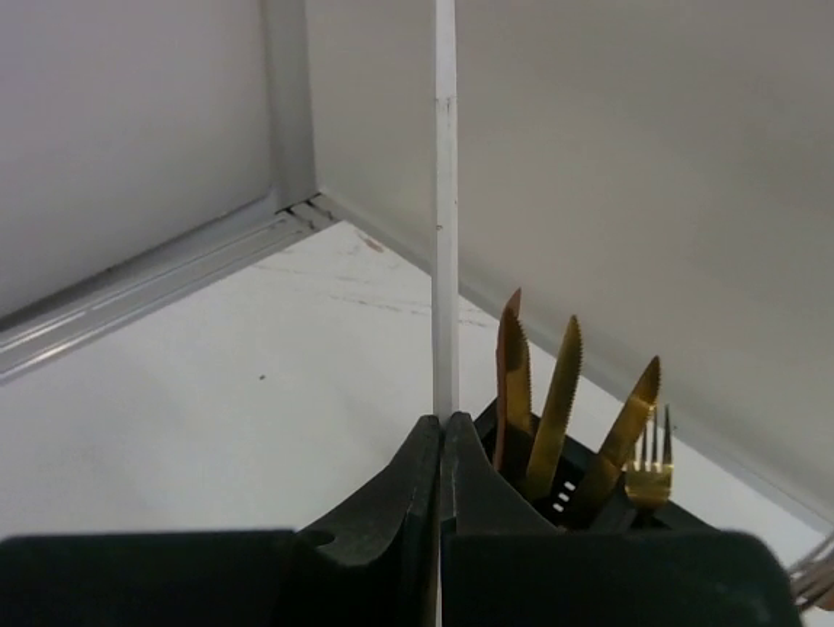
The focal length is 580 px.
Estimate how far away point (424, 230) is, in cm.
64.2
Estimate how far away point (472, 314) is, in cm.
58.7
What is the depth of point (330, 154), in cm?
68.1
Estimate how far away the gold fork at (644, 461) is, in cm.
29.0
